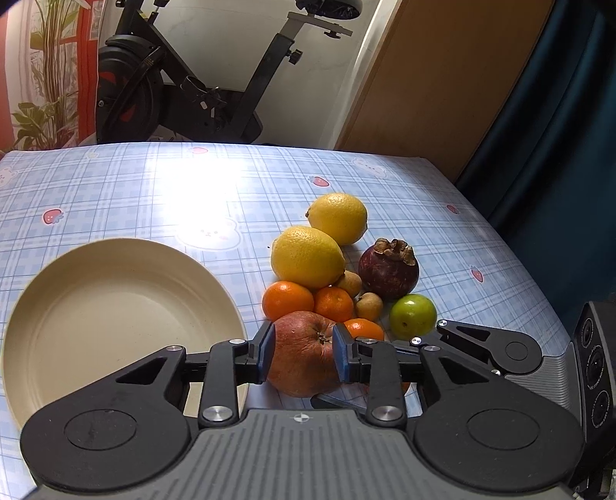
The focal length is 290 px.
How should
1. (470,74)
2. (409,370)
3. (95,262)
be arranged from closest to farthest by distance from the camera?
(409,370), (95,262), (470,74)

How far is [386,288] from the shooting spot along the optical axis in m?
0.258

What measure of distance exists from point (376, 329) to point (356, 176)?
294 mm

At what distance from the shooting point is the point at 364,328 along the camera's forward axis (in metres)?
0.210

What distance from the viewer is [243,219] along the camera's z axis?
0.303 m

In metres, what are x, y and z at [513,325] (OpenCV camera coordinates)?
(0.295, 0.094, 0.325)

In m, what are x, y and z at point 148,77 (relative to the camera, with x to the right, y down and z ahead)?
(-0.544, -0.633, 0.740)

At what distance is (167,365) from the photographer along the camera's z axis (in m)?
0.083

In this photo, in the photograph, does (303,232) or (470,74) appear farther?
(470,74)

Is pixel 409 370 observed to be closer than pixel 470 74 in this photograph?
Yes

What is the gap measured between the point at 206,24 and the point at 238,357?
1.266 metres

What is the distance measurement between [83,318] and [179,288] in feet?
0.284

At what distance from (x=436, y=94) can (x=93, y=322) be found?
68.0 centimetres

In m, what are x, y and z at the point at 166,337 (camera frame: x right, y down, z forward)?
(-0.103, 0.057, 0.190)

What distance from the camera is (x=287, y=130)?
1190 mm

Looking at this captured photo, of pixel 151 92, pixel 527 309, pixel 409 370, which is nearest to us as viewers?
pixel 409 370

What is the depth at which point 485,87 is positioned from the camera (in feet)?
1.495

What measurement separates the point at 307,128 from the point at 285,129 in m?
0.097

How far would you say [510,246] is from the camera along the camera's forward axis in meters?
0.556

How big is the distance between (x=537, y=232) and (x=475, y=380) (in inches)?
24.40

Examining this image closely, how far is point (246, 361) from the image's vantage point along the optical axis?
0.337 ft

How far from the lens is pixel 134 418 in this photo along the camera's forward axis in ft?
0.182

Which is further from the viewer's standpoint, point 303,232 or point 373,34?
point 373,34
